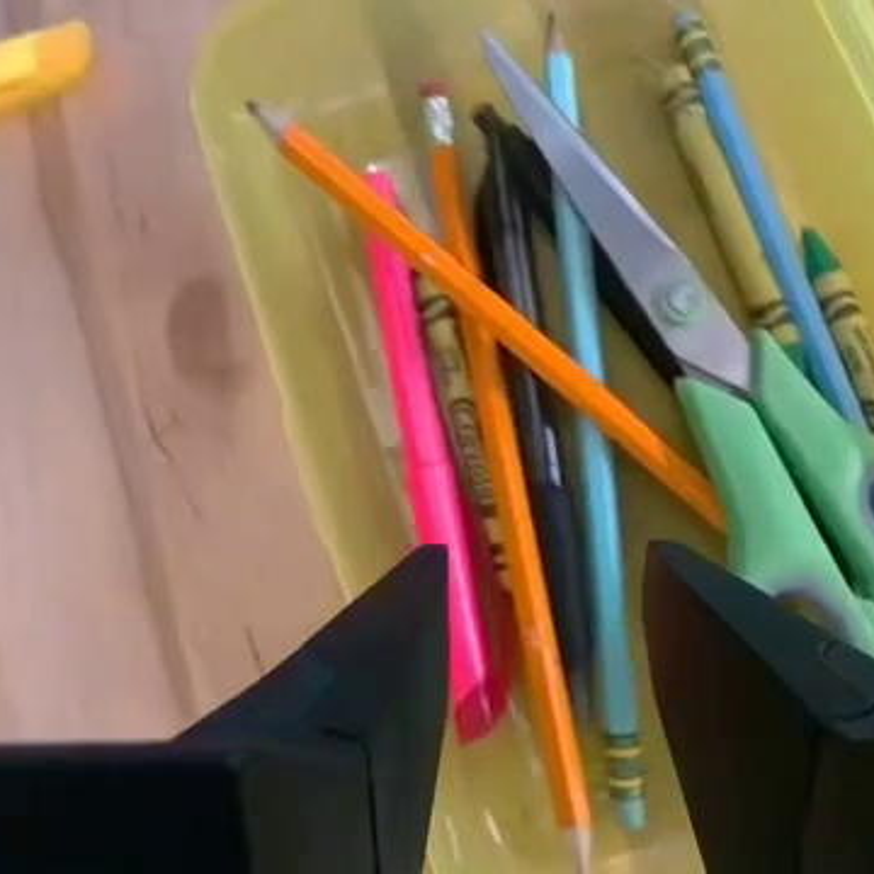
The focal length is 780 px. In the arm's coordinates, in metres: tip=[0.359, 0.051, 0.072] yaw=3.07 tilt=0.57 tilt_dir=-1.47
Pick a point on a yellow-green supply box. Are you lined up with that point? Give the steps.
Yellow-green supply box: at (333, 59)
Going straight down, the gripper lands at: (549, 581)
Error right in the image: about -0.056 m
Error up in the image: about 0.139 m
Image right, in the arm's axes = (cos(yaw), sin(yaw)) = (cos(3.07), sin(3.07)) = (-0.997, 0.072)
Image up, in the arm's axes = (-sin(yaw), cos(yaw)) = (-0.072, -0.997)
Move = error right * image right + error up * image up = -0.056 * (-0.997, 0.072) + 0.139 * (-0.072, -0.997) = (0.046, -0.143) m
Target = tip + move = (0.359, 0.051) + (0.046, -0.143) = (0.405, -0.092) m
Distance to move = sqrt(0.046^2 + (-0.143)^2) = 0.150 m
Lined up (within 0.02 m)? 0.150 >= 0.02, so no
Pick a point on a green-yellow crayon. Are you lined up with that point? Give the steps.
Green-yellow crayon: at (770, 316)
Going straight down, the gripper lands at: (549, 581)
Error right in the image: about 0.053 m
Error up in the image: about 0.062 m
Image right, in the arm's axes = (cos(yaw), sin(yaw)) = (cos(3.07), sin(3.07)) = (-0.997, 0.072)
Image up, in the arm's axes = (-sin(yaw), cos(yaw)) = (-0.072, -0.997)
Move = error right * image right + error up * image up = 0.053 * (-0.997, 0.072) + 0.062 * (-0.072, -0.997) = (-0.057, -0.058) m
Target = tip + move = (0.359, 0.051) + (-0.057, -0.058) = (0.302, -0.007) m
Distance to move = sqrt((-0.057)^2 + (-0.058)^2) = 0.081 m
Lined up (within 0.02 m)? 0.081 >= 0.02, so no
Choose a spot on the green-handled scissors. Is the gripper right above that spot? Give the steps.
Green-handled scissors: at (797, 464)
Going straight down, the gripper lands at: (549, 581)
Error right in the image: about 0.053 m
Error up in the image: about 0.024 m
Image right, in the arm's axes = (cos(yaw), sin(yaw)) = (cos(3.07), sin(3.07)) = (-0.997, 0.072)
Image up, in the arm's axes = (-sin(yaw), cos(yaw)) = (-0.072, -0.997)
Move = error right * image right + error up * image up = 0.053 * (-0.997, 0.072) + 0.024 * (-0.072, -0.997) = (-0.055, -0.020) m
Target = tip + move = (0.359, 0.051) + (-0.055, -0.020) = (0.304, 0.031) m
Distance to move = sqrt((-0.055)^2 + (-0.020)^2) = 0.059 m
Lined up (within 0.02 m)? 0.059 >= 0.02, so no
